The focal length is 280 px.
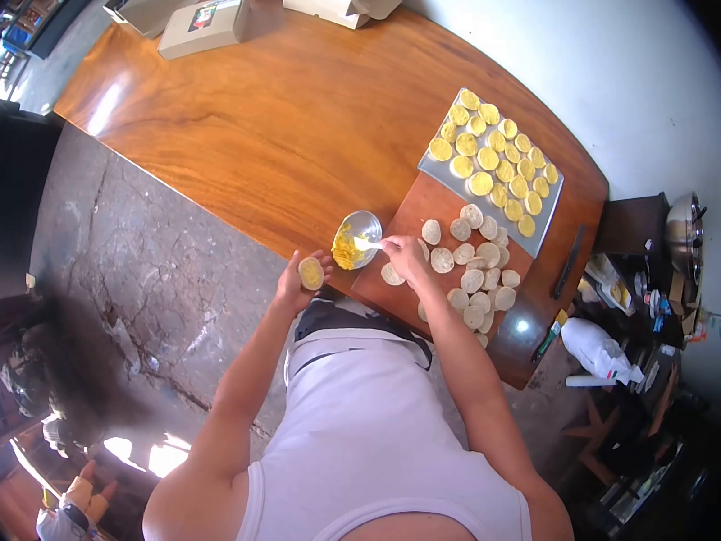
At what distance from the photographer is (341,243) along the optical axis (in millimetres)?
652

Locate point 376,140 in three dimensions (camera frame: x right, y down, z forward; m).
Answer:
(0.042, -0.318, 0.630)

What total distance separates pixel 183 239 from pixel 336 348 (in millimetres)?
1313

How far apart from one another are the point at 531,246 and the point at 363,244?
0.511 metres

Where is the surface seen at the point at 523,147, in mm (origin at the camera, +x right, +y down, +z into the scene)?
(513, -378, 691)

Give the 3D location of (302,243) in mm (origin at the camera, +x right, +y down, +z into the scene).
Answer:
(-137, -64, 651)

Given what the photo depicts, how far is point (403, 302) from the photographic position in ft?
2.138

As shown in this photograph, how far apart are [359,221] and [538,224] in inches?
21.75

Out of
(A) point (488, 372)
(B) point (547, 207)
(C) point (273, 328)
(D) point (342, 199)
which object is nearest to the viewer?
(A) point (488, 372)

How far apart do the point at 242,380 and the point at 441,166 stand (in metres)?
0.668

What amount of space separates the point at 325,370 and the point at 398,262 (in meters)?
0.244

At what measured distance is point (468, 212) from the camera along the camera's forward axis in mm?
655

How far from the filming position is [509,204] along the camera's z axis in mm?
695

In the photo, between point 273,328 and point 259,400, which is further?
point 273,328

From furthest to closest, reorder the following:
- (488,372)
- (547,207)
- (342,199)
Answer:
(547,207)
(342,199)
(488,372)

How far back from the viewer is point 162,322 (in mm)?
1371

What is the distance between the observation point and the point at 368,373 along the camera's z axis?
1.227 feet

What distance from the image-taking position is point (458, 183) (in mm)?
692

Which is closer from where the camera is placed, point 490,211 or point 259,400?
point 259,400

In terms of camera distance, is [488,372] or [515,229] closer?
[488,372]

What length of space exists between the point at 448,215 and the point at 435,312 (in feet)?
0.975

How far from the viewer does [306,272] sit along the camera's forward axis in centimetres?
58.1

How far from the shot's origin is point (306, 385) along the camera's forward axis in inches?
15.39
